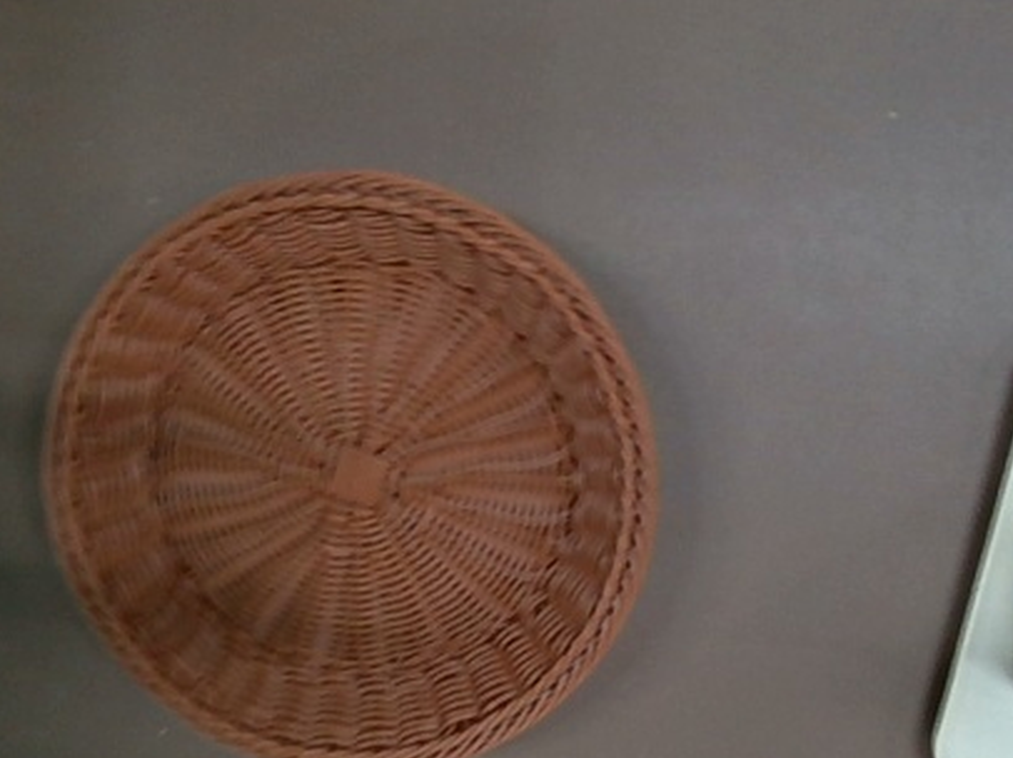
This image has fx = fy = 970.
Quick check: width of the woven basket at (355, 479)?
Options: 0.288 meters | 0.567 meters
0.288 meters
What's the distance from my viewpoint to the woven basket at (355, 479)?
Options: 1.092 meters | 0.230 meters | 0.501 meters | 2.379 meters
0.501 meters
